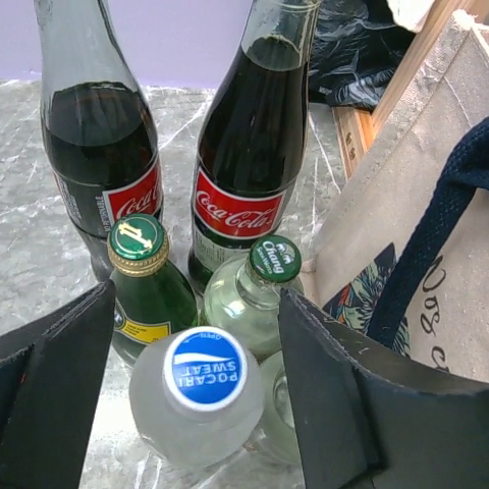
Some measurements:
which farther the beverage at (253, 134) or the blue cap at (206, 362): beverage
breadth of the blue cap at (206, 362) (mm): 30
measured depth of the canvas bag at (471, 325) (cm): 14
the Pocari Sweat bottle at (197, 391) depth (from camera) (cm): 14
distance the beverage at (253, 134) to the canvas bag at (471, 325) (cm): 12
